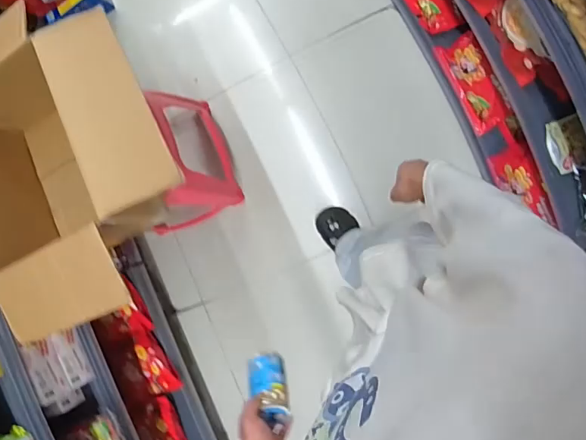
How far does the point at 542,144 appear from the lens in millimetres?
896

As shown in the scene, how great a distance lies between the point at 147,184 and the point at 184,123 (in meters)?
0.795

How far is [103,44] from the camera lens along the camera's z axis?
74.0 centimetres

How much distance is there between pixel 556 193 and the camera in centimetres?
90.1

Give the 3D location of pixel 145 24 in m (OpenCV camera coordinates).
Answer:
(-0.499, -0.713, 1.520)

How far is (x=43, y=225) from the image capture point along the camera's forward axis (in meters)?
1.032

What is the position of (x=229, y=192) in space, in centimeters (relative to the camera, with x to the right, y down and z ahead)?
(-19.3, -8.3, 140.6)

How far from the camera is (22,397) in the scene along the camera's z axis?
79.9 cm

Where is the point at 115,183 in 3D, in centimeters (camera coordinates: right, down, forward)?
(-29.4, -6.2, 74.0)

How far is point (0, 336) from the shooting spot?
811 mm

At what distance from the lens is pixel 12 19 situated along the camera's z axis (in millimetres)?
781

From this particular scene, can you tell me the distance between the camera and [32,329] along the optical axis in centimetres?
77.7

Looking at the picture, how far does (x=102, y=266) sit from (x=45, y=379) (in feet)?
1.358

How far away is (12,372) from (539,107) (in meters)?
1.254

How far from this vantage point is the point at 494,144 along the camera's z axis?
1.208 m
